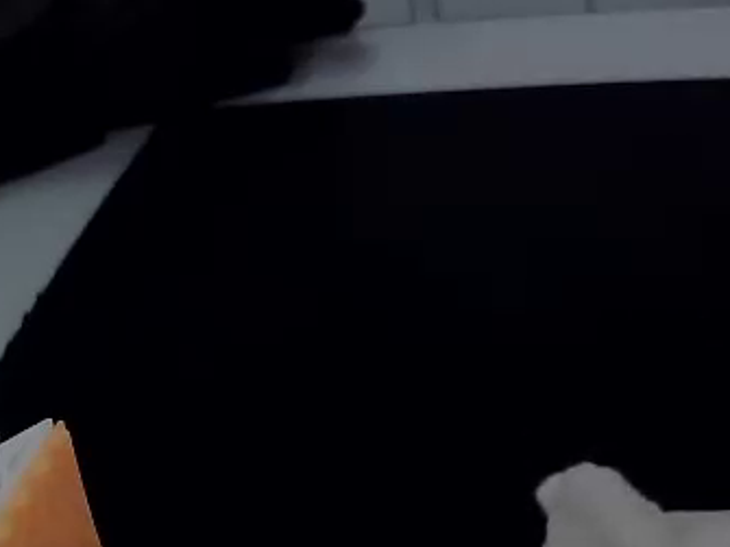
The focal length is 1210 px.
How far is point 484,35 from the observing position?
1.05m

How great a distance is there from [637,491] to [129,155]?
0.56 m

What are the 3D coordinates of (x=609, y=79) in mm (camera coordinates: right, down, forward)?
(187, -151, 910)

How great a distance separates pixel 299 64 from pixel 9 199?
1.031ft

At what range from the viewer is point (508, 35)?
3.423 feet

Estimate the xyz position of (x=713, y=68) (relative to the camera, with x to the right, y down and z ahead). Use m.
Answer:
(0.275, -0.164, 0.916)

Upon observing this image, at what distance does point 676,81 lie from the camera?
2.784 feet

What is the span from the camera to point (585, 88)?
854 mm

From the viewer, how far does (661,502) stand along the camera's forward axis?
431 millimetres

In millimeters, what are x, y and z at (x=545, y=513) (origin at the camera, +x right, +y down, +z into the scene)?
(65, 88, 430)

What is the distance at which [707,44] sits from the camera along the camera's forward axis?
974 mm

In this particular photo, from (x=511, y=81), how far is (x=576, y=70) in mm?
55

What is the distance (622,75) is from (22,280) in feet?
1.61

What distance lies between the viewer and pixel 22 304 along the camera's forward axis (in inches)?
26.52

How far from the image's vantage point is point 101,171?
0.85 m

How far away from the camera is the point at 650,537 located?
0.39 m
